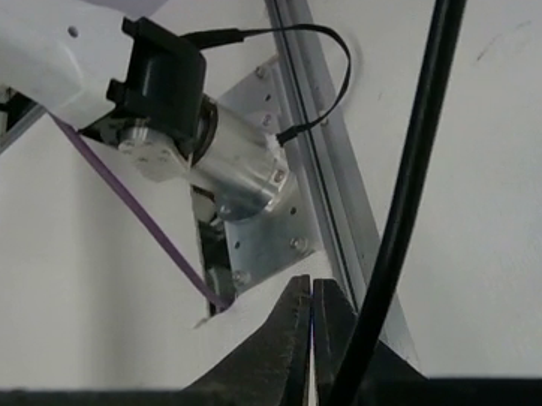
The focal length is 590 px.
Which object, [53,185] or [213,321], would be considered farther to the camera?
[53,185]

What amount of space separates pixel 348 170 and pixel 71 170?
41.0 cm

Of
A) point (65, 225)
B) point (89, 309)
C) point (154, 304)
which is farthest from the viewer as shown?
point (65, 225)

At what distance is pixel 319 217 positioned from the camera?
436 millimetres

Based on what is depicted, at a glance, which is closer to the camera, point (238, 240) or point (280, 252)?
point (280, 252)

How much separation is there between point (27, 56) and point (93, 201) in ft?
1.15

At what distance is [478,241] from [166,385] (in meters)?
0.28

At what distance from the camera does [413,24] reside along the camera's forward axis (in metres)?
0.45

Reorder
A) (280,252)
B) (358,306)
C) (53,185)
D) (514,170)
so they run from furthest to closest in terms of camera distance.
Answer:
(53,185), (280,252), (358,306), (514,170)

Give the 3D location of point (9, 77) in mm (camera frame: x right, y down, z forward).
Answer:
(-146, -71, 341)

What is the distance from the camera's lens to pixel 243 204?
47.8 cm

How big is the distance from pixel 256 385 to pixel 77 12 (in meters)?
0.31

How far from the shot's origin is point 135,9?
2.312 ft

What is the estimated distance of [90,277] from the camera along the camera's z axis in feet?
2.03

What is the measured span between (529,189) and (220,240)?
9.97 inches

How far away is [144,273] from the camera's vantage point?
0.56 meters

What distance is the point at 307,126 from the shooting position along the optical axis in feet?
1.53

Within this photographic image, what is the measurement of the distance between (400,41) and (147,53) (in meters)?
0.20

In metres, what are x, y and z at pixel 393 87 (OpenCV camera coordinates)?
(0.093, -0.087, 0.440)

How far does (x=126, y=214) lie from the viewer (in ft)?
2.01

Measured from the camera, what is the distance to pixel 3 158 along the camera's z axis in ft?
2.87

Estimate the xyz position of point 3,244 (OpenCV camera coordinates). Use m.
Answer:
(-0.341, 0.053, 0.780)

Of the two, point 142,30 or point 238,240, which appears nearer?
point 142,30
